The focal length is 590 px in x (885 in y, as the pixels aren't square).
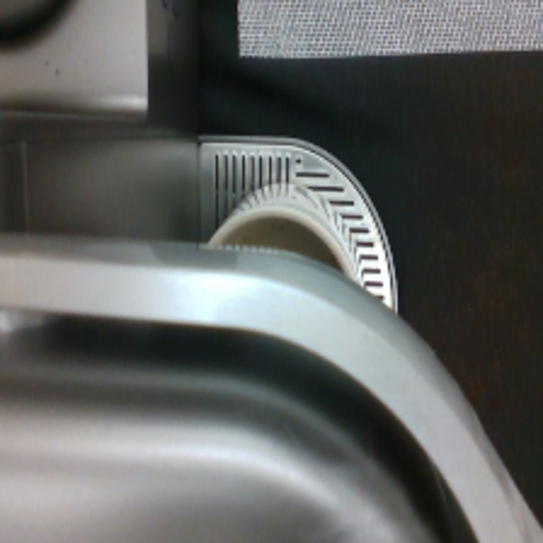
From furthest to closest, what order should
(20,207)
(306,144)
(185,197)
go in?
1. (306,144)
2. (185,197)
3. (20,207)

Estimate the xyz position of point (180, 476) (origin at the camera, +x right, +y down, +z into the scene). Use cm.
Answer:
(-1.6, 2.2, 9.8)

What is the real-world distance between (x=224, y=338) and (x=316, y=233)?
180 mm

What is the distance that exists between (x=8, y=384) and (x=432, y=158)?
326 mm

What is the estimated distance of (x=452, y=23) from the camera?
0.382 m

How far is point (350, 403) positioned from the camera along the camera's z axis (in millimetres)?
109

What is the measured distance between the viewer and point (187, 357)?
11.1cm

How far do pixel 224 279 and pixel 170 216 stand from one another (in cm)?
20.9

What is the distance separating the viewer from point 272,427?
10.0 centimetres

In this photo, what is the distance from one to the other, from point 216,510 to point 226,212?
0.290 meters

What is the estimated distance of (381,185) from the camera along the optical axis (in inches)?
15.47

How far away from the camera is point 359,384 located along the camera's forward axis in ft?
0.347

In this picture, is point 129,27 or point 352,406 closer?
point 352,406

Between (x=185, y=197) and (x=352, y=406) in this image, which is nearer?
(x=352, y=406)

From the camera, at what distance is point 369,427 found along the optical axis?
0.352ft

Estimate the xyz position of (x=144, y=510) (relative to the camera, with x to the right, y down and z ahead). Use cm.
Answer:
(-2.2, 2.6, 9.8)

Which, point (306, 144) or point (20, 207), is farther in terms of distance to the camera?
point (306, 144)

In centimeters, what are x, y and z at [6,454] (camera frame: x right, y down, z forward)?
(-4.6, 2.0, 10.1)

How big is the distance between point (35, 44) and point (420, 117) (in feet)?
0.767

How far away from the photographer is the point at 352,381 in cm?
11.0

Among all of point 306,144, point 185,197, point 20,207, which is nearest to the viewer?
point 20,207

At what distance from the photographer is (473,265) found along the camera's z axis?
39.5 cm

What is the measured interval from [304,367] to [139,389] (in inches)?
1.18
